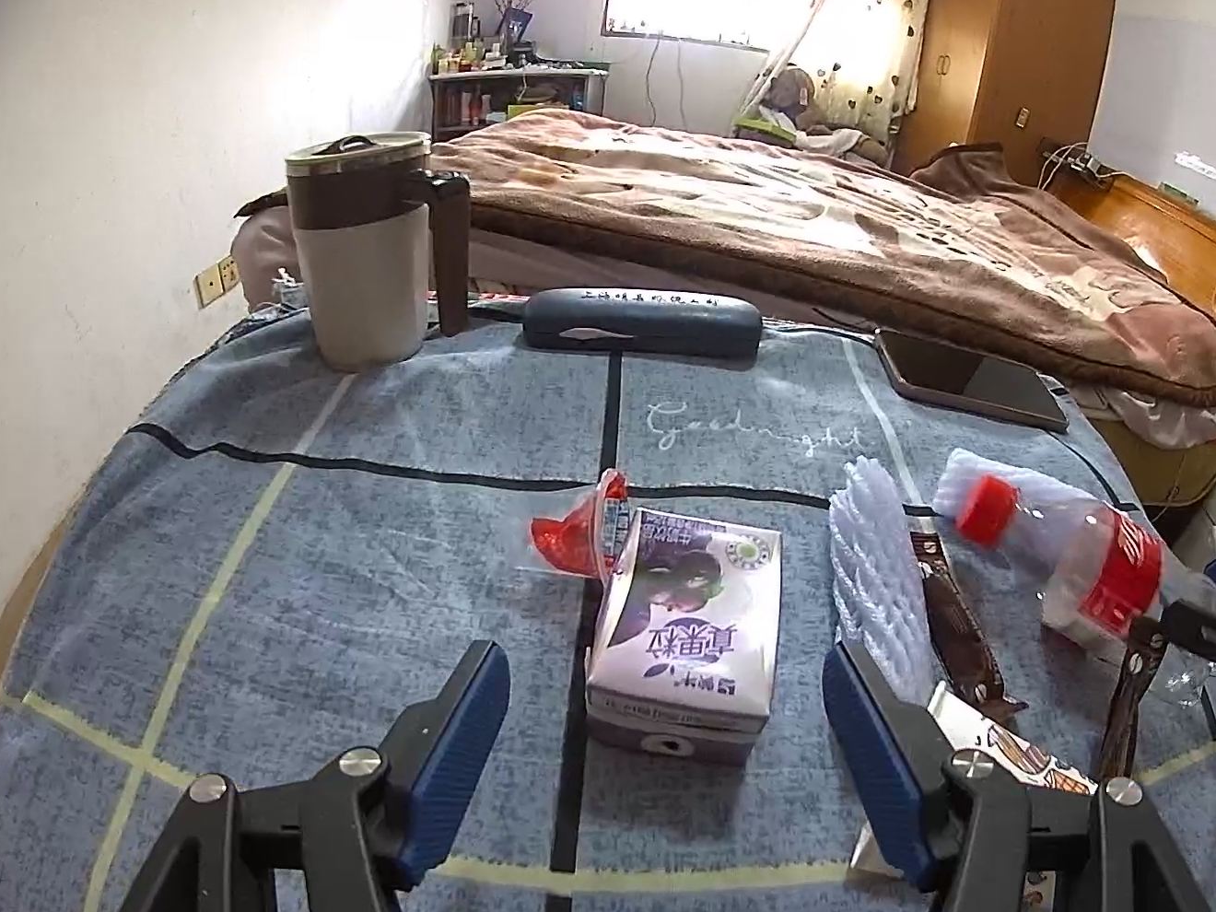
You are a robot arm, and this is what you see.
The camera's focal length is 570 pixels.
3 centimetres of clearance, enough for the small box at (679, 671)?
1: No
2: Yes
1

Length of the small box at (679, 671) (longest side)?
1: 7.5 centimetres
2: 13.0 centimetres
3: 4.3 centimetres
1

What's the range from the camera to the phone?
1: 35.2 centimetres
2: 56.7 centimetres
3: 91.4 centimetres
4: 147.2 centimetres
1

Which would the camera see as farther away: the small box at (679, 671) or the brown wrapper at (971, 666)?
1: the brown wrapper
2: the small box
1

